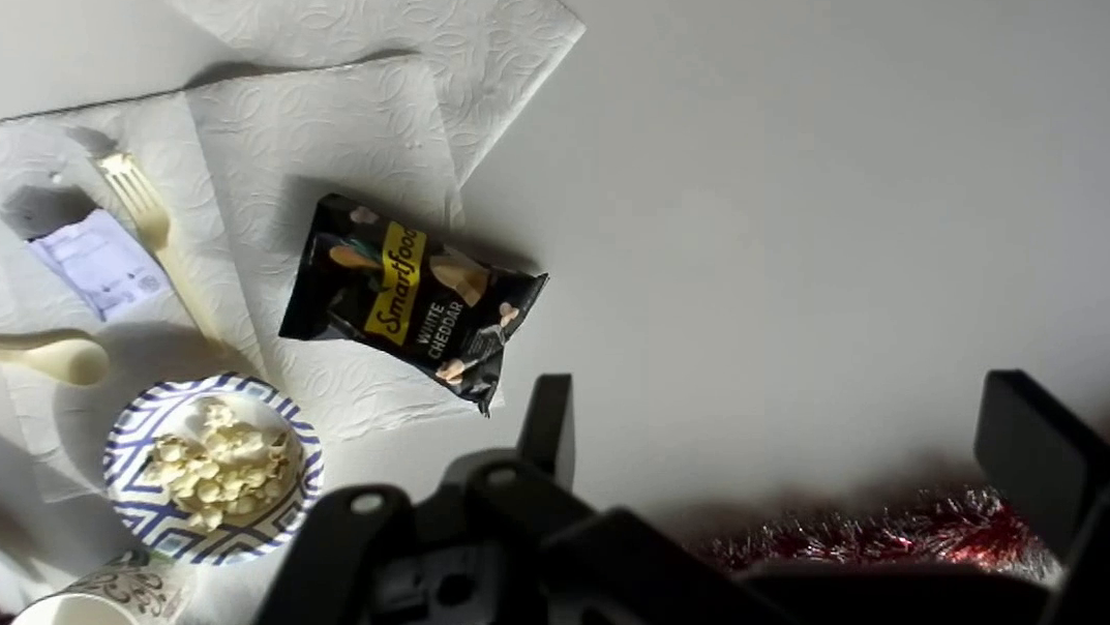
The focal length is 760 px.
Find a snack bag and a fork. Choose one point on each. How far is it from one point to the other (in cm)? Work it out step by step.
Snack bag: at (410, 292), depth ~ 54.2 cm
Fork: at (154, 227), depth ~ 55.8 cm
Gap across the image ~ 19.8 cm
Depth gap = 55.8 - 54.2 = 1.6 cm
Straight-line distance = sqrt(gap across the image**2 + depth gap**2) = sqrt(19.8**2 + 1.6**2) = 19.9 cm
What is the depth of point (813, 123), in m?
0.619
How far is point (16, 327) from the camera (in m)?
0.561
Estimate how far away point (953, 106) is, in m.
0.631
